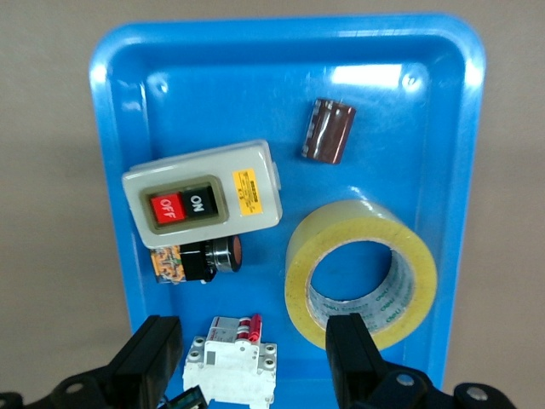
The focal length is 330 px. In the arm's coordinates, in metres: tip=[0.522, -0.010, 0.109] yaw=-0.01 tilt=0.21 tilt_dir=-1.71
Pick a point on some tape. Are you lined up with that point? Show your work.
Tape: pixel (394, 308)
Going straight down, the gripper lands at: (266, 240)
Offset right in the image ≈ 0.099 m
Offset up in the image ≈ -0.042 m
Image right, in the arm's axes = (cos(yaw), sin(yaw)) = (cos(-0.01), sin(-0.01)) = (1.000, -0.010)
Image up, in the arm's axes = (-sin(yaw), cos(yaw)) = (0.010, 1.000)
Move = offset right * image right + offset up * image up = 0.099 * (1.000, -0.010) + (-0.042) * (0.010, 1.000) = (0.099, -0.043) m
Goal = tip + move = (0.522, -0.010) + (0.099, -0.043) = (0.621, -0.053) m
Length of the move = sqrt(0.099^2 + (-0.043)^2) = 0.108 m
Lined up (within 0.02 m)? 0.108 >= 0.02, so no
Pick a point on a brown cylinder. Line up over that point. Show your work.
Brown cylinder: pixel (332, 119)
Going straight down, the gripper lands at: (266, 240)
Offset right in the image ≈ 0.049 m
Offset up in the image ≈ 0.098 m
Image right, in the arm's axes = (cos(yaw), sin(yaw)) = (cos(-0.01), sin(-0.01)) = (1.000, -0.010)
Image up, in the arm's axes = (-sin(yaw), cos(yaw)) = (0.010, 1.000)
Move = offset right * image right + offset up * image up = 0.049 * (1.000, -0.010) + 0.098 * (0.010, 1.000) = (0.050, 0.098) m
Goal = tip + move = (0.522, -0.010) + (0.050, 0.098) = (0.572, 0.088) m
Length of the move = sqrt(0.050^2 + 0.098^2) = 0.110 m
Lined up already (within 0.02 m)? 0.110 >= 0.02, so no
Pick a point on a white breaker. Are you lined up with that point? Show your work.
White breaker: pixel (232, 366)
Going straight down, the gripper lands at: (266, 240)
Offset right in the image ≈ -0.029 m
Offset up in the image ≈ -0.097 m
Image right, in the arm's axes = (cos(yaw), sin(yaw)) = (cos(-0.01), sin(-0.01)) = (1.000, -0.010)
Image up, in the arm's axes = (-sin(yaw), cos(yaw)) = (0.010, 1.000)
Move = offset right * image right + offset up * image up = -0.029 * (1.000, -0.010) + (-0.097) * (0.010, 1.000) = (-0.030, -0.097) m
Goal = tip + move = (0.522, -0.010) + (-0.030, -0.097) = (0.492, -0.107) m
Length of the move = sqrt((-0.030)^2 + (-0.097)^2) = 0.102 m
Lined up (within 0.02 m)? 0.102 >= 0.02, so no
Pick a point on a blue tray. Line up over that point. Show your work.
Blue tray: pixel (179, 89)
Going straight down, the gripper lands at: (266, 240)
Offset right in the image ≈ -0.062 m
Offset up in the image ≈ 0.122 m
Image right, in the arm's axes = (cos(yaw), sin(yaw)) = (cos(-0.01), sin(-0.01)) = (1.000, -0.010)
Image up, in the arm's axes = (-sin(yaw), cos(yaw)) = (0.010, 1.000)
Move = offset right * image right + offset up * image up = -0.062 * (1.000, -0.010) + 0.122 * (0.010, 1.000) = (-0.061, 0.123) m
Goal = tip + move = (0.522, -0.010) + (-0.061, 0.123) = (0.461, 0.113) m
Length of the move = sqrt((-0.061)^2 + 0.123^2) = 0.137 m
Lined up already (within 0.02 m)? 0.137 >= 0.02, so no
